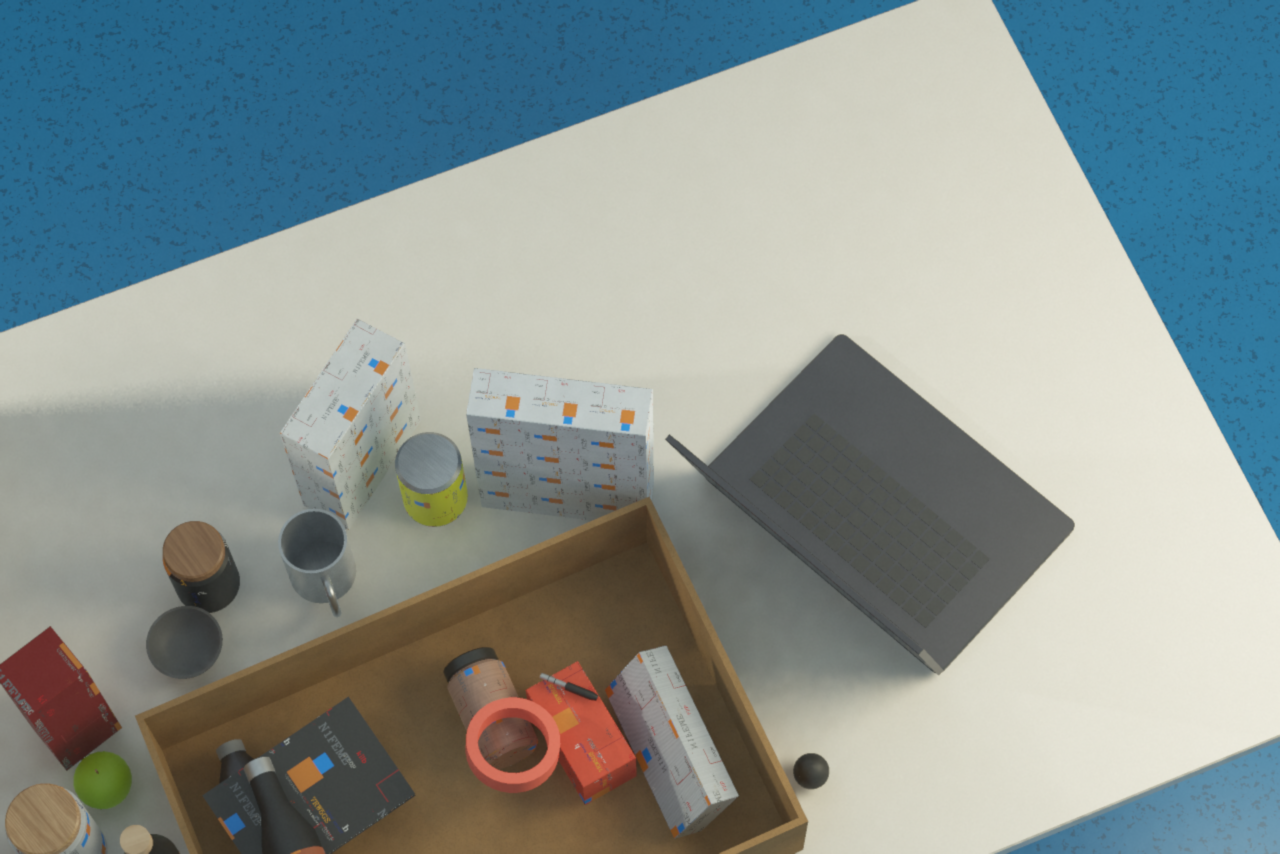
(1) I'm checking: the surface at column 645, row 811 further than 5 m from the camera?
a: Yes
b: No
Solution: b
(2) Report the depth value at the box at column 560, row 444.
a: 5.1 m
b: 3.0 m
Solution: b
(3) For the log: distance between the box at column 560, row 444 and the plug at column 571, row 687?
a: 0.3 m
b: 0.1 m
Solution: a
(4) Is the plug at column 571, row 687 in excess of 2.3 m from the lens?
a: No
b: Yes
Solution: b
(5) Figure out whether the surface at column 233, row 416 or the surface at column 499, row 64 is nearer the camera.
a: the surface at column 233, row 416
b: the surface at column 499, row 64
Solution: a
(6) At what distance from the camera does the surface at column 530, row 645 appear?
a: 3.1 m
b: 1.9 m
Solution: a
(7) What is the Euclidean distance between the surface at column 499, row 64 and the surface at column 233, row 416?
a: 0.5 m
b: 2.3 m
c: 0.2 m
d: 1.1 m
Solution: d
